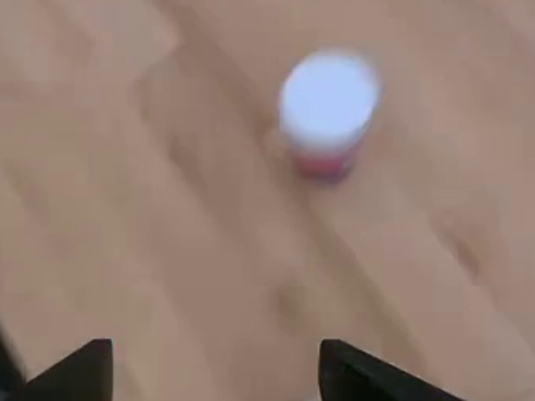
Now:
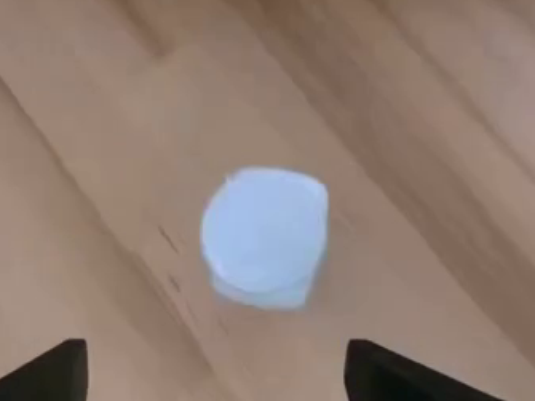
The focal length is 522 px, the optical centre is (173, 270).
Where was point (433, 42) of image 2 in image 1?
out of view
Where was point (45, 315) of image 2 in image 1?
out of view
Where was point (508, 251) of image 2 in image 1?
out of view
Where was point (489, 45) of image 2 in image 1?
out of view
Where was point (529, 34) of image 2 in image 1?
out of view
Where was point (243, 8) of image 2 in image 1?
out of view
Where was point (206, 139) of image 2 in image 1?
out of view
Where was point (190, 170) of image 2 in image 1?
out of view
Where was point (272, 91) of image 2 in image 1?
out of view
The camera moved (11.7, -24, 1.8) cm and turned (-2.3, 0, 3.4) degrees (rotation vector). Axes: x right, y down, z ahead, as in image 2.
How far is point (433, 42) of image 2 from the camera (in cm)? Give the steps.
Match in image 1: out of view, so can't triangulate
Depth: about 22.8 cm
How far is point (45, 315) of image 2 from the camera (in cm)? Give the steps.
Match in image 1: out of view, so can't triangulate
Depth: about 27.6 cm
